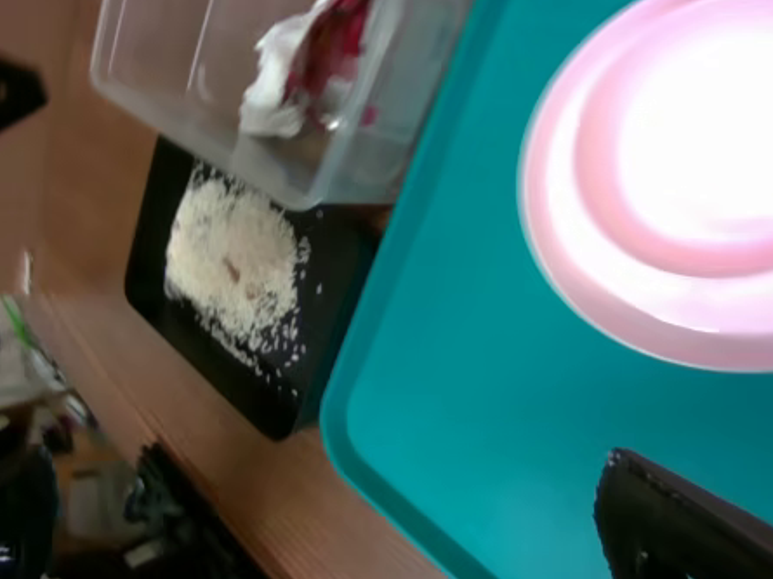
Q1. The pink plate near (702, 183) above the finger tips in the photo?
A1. yes

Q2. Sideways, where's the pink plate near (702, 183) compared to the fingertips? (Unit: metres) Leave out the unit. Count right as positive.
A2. +0.185

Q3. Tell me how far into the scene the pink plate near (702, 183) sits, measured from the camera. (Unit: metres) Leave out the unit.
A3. 0.275

